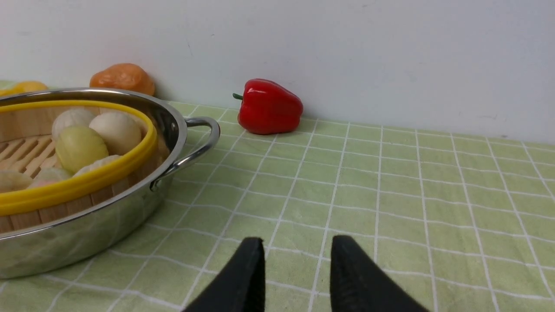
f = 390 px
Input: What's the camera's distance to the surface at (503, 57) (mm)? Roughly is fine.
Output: 506 mm
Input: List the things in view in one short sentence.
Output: A metal pot holding a yellow-rimmed basket of pale roundish items, a red pepper, an orange-brown lumpy object, a yellow object, and dark gripper fingers are on or above a green checked cloth by a white wall.
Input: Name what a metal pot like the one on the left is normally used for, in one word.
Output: Cooking
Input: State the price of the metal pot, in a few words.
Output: Can't tell from the photo.
